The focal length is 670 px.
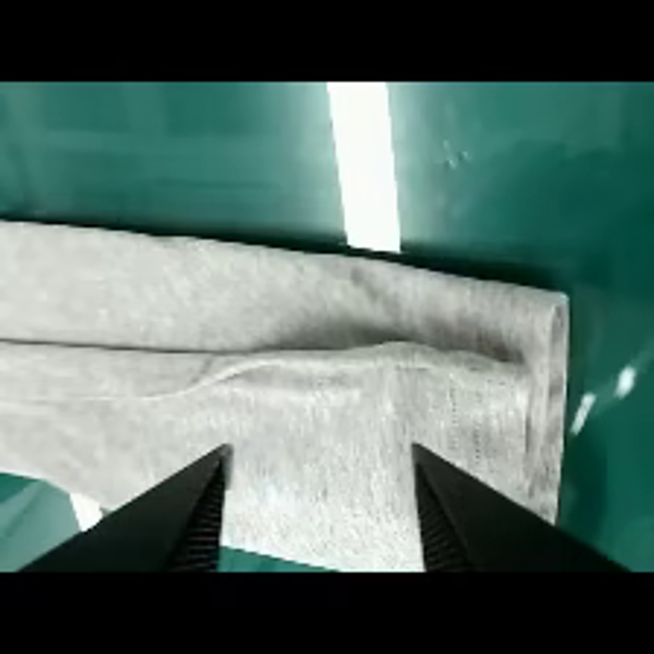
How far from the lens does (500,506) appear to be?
4.92 inches

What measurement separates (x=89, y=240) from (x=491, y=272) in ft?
0.494

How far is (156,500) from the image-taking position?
0.436ft

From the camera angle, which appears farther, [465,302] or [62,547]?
[465,302]

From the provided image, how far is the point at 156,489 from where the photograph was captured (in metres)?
0.140

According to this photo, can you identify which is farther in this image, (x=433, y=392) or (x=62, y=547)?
(x=433, y=392)

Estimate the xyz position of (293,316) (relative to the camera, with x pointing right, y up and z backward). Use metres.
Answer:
(0.003, 0.017, -0.238)

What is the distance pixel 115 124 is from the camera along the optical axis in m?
0.240

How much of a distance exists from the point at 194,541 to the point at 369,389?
11.1 cm

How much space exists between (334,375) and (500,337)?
0.058 meters

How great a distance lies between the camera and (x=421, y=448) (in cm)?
16.4

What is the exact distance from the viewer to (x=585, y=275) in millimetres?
199

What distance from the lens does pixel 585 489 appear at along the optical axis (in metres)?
0.233

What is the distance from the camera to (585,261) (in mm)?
197

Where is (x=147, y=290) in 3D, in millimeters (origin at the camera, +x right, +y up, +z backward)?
(-53, 28, -259)

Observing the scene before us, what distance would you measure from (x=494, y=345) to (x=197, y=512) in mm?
119

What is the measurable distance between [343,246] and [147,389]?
10.2 cm

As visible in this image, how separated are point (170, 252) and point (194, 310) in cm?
2.4

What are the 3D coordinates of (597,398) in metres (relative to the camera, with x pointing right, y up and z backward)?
(0.101, -0.011, -0.216)

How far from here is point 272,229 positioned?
23.4 cm
